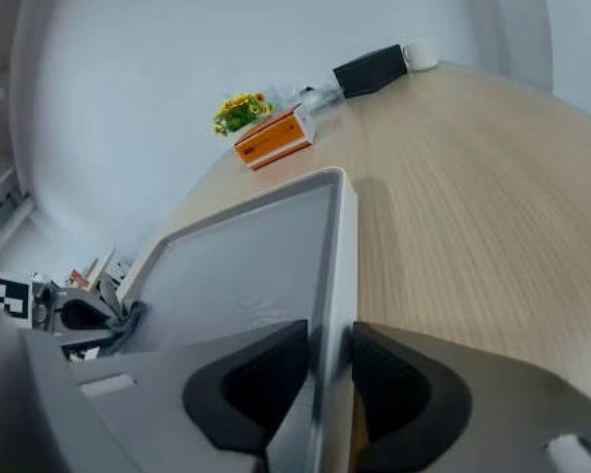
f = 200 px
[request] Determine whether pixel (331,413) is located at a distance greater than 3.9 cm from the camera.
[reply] yes
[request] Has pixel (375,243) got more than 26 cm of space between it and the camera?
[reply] no
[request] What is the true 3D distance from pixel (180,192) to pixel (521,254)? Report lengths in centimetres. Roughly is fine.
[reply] roughly 151 cm
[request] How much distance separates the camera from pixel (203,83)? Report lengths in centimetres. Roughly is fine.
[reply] roughly 75 cm
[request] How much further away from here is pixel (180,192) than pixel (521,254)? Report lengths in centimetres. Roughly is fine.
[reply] roughly 119 cm
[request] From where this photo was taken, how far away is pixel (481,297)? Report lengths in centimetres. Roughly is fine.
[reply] roughly 8 cm
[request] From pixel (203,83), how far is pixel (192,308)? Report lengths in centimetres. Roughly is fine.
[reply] roughly 98 cm
